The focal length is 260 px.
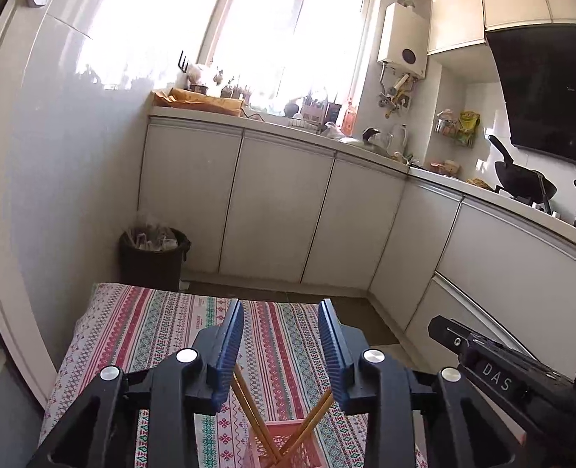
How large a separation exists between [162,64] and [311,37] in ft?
3.817

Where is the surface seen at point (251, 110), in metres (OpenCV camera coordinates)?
(-0.213, -0.730, 1.417)

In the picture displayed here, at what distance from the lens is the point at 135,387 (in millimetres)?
63

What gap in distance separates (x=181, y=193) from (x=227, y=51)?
3.732 feet

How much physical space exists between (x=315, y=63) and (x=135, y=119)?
1.330 metres

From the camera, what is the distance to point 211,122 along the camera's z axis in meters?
0.958

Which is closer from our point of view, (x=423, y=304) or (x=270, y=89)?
(x=423, y=304)

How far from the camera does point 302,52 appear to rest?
1510 mm

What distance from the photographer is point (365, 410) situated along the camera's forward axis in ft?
0.219

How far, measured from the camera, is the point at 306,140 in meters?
1.063

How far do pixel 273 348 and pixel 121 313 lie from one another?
1.112ft

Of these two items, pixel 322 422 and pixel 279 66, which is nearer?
pixel 322 422

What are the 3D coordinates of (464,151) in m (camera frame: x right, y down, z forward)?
(1.181, -0.561, 1.395)

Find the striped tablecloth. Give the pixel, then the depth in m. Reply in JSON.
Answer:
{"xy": [147, 330], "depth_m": 0.444}

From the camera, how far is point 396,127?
158.9 cm

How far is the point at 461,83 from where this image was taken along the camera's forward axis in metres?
1.314

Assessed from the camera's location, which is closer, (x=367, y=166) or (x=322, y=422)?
(x=322, y=422)

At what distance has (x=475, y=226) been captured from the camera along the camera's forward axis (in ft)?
2.567

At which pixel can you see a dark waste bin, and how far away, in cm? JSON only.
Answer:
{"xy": [154, 254], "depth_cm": 82.1}
